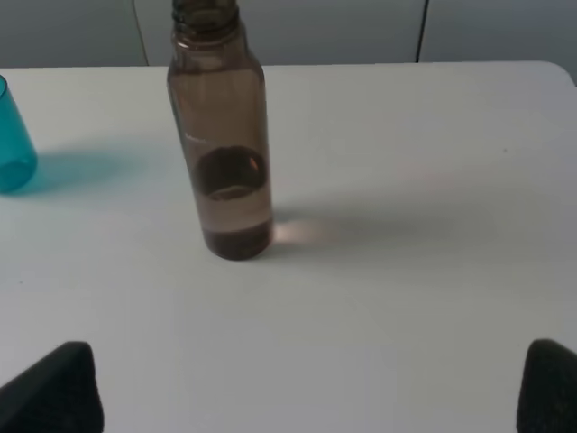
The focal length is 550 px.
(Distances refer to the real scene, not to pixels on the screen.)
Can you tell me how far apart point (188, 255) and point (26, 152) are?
200 millimetres

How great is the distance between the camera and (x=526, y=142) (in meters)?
0.567

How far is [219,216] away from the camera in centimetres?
43.3

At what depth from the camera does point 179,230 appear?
497mm

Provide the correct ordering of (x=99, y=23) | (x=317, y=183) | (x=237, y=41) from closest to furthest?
(x=237, y=41) → (x=317, y=183) → (x=99, y=23)

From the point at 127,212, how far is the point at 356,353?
25.4 centimetres

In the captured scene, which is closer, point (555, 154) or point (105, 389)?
point (105, 389)

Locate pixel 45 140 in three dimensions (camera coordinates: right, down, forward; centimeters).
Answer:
(-26.0, -8.2, 58.9)

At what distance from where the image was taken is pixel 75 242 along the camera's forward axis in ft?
1.613

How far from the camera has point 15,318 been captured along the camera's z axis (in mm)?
432

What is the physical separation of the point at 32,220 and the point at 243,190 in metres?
0.227

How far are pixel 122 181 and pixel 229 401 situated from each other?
0.265 meters

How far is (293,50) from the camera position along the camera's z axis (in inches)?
31.24

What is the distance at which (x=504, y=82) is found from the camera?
0.642m

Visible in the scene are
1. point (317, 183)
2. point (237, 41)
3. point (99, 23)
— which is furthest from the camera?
point (99, 23)

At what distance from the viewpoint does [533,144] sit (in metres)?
0.565

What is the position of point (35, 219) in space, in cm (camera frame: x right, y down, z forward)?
(-23.6, 0.2, 51.3)

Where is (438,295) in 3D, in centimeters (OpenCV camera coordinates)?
(11.7, 6.1, 43.4)

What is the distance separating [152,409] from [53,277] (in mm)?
161

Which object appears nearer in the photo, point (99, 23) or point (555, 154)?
point (555, 154)

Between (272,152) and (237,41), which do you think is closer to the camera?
(237,41)

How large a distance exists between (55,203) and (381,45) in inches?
19.37

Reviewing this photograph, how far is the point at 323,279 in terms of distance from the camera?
17.70 inches
